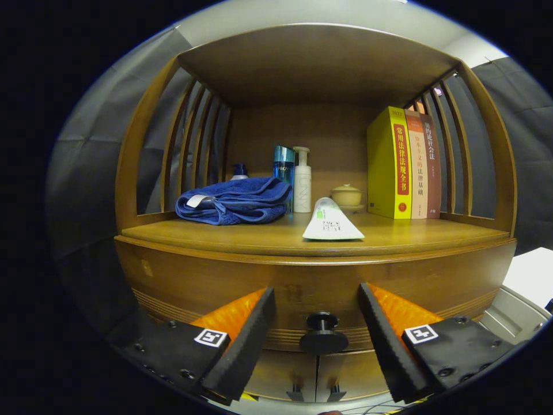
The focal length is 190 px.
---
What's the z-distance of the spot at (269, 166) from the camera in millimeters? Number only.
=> 564
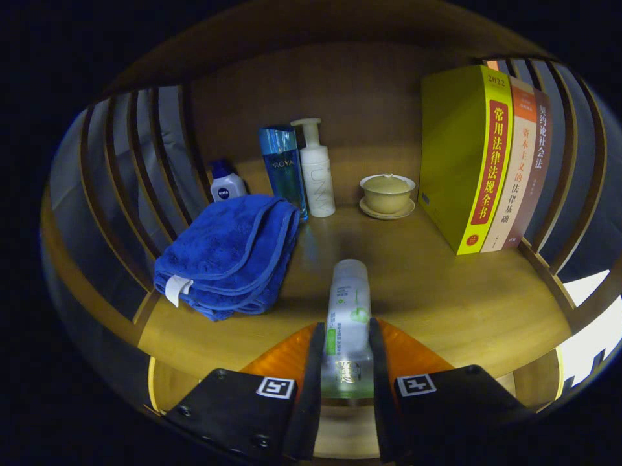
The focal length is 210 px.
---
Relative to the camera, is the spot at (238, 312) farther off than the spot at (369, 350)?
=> Yes.
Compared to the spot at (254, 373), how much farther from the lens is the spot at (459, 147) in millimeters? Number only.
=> 120
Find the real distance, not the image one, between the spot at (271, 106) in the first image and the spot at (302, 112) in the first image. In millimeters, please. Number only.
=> 108
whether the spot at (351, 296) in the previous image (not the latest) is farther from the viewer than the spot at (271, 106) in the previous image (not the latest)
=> No.
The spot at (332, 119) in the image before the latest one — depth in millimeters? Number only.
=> 504
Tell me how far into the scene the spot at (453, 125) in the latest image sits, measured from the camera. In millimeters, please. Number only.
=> 191
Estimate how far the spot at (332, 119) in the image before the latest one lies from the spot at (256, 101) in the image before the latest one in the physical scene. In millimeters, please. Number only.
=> 251
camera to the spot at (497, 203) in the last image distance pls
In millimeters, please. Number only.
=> 179
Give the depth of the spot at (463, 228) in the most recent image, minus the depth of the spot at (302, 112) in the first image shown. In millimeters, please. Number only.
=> -302
